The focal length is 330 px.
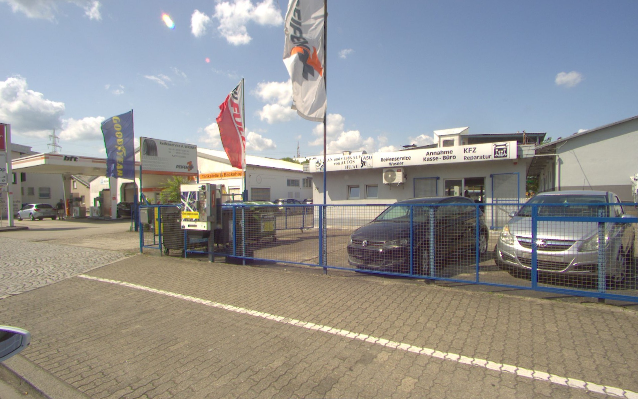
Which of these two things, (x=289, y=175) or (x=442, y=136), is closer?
(x=289, y=175)

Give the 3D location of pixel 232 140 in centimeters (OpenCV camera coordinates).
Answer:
(-322, -232, 1202)

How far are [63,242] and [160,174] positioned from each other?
5548mm

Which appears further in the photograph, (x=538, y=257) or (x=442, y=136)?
(x=442, y=136)

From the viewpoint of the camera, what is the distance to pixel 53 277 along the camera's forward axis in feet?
21.5

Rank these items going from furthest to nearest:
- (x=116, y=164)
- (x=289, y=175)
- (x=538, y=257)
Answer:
(x=289, y=175) → (x=116, y=164) → (x=538, y=257)

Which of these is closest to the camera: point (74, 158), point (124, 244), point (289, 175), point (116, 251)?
point (116, 251)

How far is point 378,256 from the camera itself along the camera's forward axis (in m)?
5.64

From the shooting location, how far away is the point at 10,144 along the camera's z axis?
1985 cm

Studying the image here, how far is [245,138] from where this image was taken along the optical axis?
1271 centimetres

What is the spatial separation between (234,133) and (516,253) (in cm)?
1004

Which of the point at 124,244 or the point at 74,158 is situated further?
the point at 74,158

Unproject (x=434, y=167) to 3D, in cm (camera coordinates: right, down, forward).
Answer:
(496, -157, 1406)

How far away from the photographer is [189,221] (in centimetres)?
763

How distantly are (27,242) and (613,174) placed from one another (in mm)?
36762

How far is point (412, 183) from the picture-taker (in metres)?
14.6

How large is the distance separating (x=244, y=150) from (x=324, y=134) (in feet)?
23.6

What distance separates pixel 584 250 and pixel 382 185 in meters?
10.7

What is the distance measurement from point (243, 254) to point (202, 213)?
1307 millimetres

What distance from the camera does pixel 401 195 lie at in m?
14.8

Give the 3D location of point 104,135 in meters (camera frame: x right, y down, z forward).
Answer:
(-10.86, -3.42, 16.52)

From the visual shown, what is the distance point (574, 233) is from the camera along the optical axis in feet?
16.3

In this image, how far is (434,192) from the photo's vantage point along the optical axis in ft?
46.1
